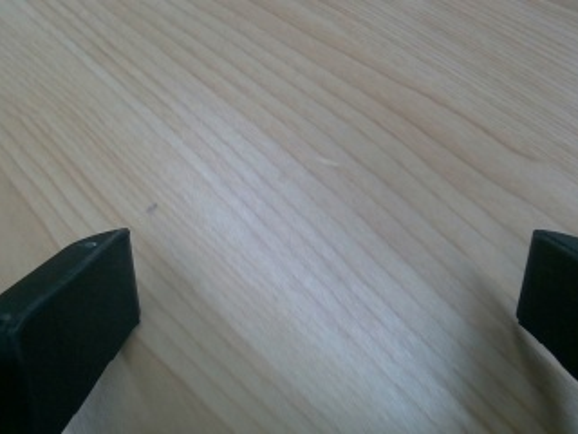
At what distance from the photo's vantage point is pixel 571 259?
0.229ft

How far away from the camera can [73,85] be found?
13.1cm

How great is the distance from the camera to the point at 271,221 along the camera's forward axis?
109 millimetres

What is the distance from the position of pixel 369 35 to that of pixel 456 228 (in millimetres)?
82

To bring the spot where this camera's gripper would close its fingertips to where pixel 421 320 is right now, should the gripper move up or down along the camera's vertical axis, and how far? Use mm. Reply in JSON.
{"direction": "down", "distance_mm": 19}

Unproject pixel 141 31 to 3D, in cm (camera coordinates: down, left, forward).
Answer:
(-6.8, 5.4, 14.4)

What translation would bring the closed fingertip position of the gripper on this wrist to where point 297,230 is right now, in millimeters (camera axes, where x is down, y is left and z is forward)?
(-3, 8, -5)

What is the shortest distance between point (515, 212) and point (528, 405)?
51mm

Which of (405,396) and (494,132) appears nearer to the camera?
(405,396)

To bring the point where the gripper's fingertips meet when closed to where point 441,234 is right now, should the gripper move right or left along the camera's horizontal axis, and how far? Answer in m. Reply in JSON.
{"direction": "right", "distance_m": 0.032}

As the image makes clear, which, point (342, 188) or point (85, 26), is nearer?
point (342, 188)

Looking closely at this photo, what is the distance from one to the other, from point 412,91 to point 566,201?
0.058 metres

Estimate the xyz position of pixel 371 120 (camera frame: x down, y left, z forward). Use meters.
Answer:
(-0.031, -0.027, 0.127)

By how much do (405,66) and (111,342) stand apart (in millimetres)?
126

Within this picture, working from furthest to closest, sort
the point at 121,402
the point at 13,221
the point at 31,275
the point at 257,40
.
the point at 257,40 → the point at 13,221 → the point at 121,402 → the point at 31,275

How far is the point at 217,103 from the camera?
0.421 ft

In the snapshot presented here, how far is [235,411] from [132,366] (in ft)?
0.085

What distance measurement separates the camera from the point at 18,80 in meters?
0.131

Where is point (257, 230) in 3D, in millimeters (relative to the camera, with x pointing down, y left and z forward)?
(4, 9, 107)

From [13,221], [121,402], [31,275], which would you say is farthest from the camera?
[13,221]

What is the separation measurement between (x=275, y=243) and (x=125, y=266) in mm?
40

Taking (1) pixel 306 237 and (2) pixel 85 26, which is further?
(2) pixel 85 26

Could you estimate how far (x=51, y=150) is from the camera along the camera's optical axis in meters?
0.118

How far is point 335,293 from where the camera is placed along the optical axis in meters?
0.100

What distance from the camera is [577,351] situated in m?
0.070

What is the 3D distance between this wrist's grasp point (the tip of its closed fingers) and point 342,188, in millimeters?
16

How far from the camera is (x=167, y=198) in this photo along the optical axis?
4.39 inches
